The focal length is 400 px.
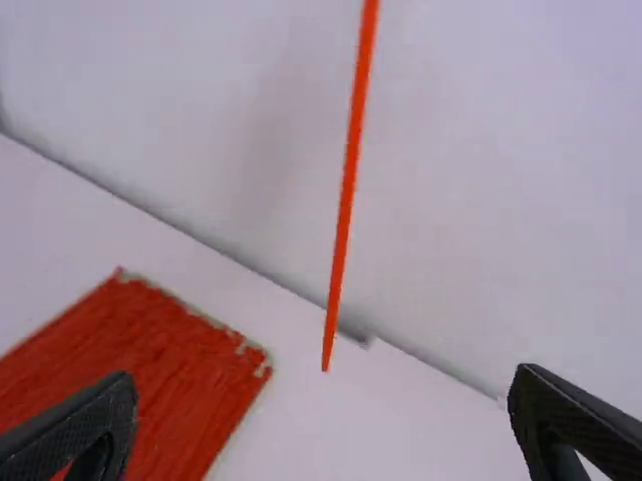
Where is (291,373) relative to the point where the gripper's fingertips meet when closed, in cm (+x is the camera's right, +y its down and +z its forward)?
(-4.2, 13.6, 42.8)

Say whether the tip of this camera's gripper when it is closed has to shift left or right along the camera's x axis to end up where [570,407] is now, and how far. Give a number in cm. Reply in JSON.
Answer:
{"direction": "right", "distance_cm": 4.5}

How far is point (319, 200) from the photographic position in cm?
54.4

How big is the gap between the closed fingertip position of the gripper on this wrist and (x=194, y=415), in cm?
40.1

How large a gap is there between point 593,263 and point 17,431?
1.729 feet

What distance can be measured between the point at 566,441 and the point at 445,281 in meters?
0.473

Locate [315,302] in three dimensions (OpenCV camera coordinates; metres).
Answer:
(-0.011, 0.093, 0.644)

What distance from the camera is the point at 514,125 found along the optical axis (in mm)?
408

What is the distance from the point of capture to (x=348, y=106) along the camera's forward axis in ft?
1.514

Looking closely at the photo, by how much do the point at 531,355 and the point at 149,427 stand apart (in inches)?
19.29

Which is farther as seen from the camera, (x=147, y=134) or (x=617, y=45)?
(x=147, y=134)

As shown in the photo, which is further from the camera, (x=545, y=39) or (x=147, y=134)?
(x=147, y=134)

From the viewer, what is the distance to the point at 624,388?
512mm

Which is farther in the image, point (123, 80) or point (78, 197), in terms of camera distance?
point (78, 197)

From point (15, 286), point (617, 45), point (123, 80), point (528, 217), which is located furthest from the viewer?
point (123, 80)

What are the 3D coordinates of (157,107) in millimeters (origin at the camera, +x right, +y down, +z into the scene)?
(-238, -200, 567)

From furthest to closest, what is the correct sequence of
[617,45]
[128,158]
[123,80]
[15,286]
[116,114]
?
[128,158], [116,114], [123,80], [15,286], [617,45]

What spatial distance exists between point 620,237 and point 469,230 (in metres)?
0.155

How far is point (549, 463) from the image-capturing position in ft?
0.263

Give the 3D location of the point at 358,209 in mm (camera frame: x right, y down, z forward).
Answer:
(48, -47, 525)

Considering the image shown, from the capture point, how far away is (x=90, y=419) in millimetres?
76

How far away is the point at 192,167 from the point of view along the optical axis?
601 millimetres

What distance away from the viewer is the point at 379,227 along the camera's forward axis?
0.528m

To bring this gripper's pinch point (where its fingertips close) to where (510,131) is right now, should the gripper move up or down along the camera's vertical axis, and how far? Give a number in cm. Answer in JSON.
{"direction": "up", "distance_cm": 15.5}

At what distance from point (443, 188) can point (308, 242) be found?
21.3cm

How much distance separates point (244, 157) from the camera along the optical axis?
0.555 meters

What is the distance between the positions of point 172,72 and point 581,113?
49.2cm
